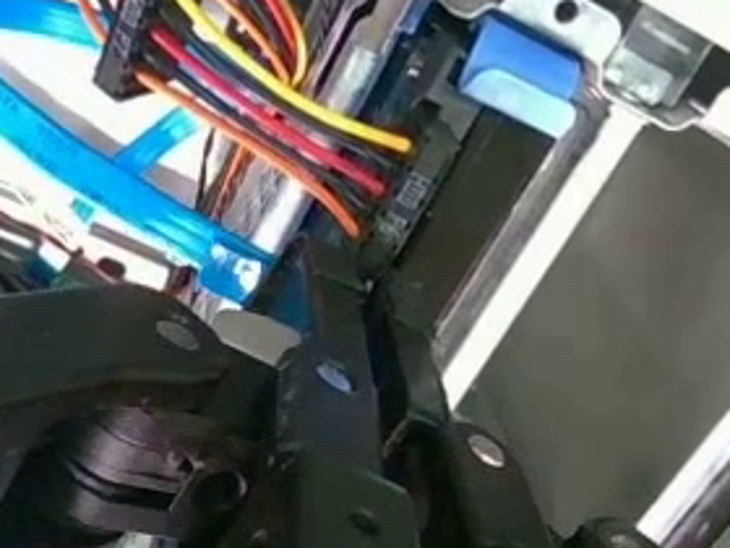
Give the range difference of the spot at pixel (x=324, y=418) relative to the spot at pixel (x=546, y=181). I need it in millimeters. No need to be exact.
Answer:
about -57 millimetres
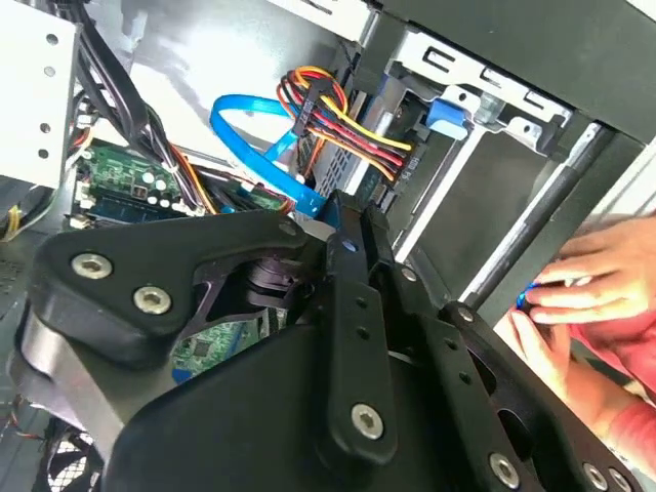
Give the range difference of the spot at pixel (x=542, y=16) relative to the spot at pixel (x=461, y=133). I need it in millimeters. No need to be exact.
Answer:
about -30 millimetres
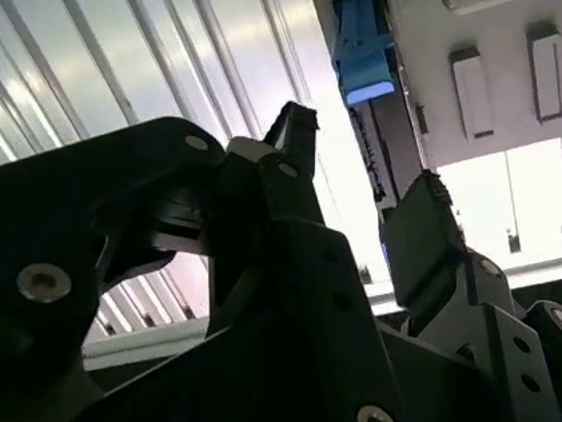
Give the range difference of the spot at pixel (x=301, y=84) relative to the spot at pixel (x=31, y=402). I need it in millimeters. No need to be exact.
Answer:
about 287 millimetres
